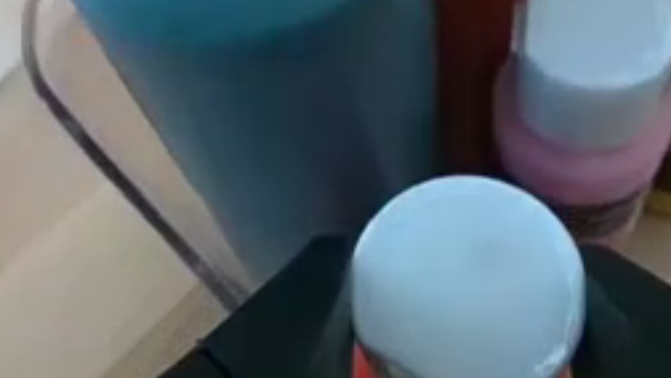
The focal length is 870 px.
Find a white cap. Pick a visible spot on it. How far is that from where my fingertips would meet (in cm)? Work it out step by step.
Where the fingertips would meet: at (460, 279), depth ≈ 11.0 cm
White cap: at (467, 315), depth ≈ 9.4 cm
Ahead = object depth − fingertip depth = 9.4 − 11.0 = -1.6 cm
Right of the fingertips ≈ -0.1 cm
Down from the fingertips ≈ 0.1 cm
Total distance = √(ahead² + right² + down²) = √((-1.6)² + (-0.1)² + 0.1²) = 1.6 cm
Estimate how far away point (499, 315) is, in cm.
9.4
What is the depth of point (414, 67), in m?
0.123
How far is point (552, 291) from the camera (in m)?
0.094
